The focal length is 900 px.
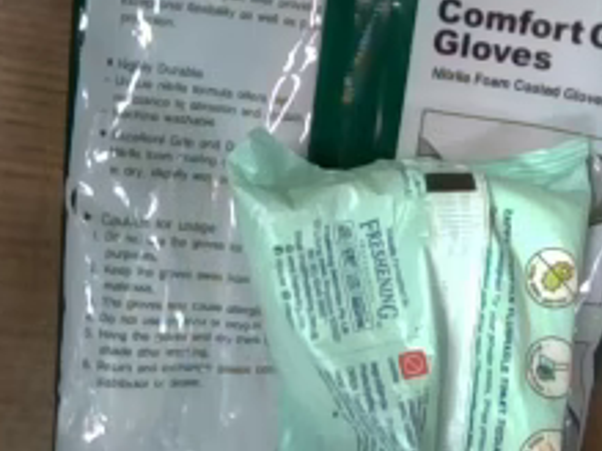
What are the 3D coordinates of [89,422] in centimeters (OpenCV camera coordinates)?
(-4.5, 4.3, 20.4)

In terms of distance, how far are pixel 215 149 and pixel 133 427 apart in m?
0.064

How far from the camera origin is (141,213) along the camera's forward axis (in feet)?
0.660

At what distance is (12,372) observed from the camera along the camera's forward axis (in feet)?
0.738

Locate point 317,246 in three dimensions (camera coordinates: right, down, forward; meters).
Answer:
(0.004, 0.004, 0.177)

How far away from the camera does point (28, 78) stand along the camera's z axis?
0.218 metres

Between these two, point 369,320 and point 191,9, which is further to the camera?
point 191,9

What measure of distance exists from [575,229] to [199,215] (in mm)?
82

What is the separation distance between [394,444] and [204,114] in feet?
0.267

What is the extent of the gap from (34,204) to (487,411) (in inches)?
4.55

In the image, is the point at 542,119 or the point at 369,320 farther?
the point at 542,119

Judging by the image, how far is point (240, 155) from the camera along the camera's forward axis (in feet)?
0.604

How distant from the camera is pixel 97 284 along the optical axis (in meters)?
0.202

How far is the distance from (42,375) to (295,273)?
8.1 centimetres

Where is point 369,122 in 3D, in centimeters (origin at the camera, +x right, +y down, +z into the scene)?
(1.6, -2.3, 20.0)

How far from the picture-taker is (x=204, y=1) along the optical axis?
198mm

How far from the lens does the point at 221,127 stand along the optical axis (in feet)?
0.655

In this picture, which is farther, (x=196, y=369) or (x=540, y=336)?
(x=196, y=369)

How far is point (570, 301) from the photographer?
183 millimetres

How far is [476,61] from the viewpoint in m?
0.197

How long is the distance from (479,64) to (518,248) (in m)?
0.044
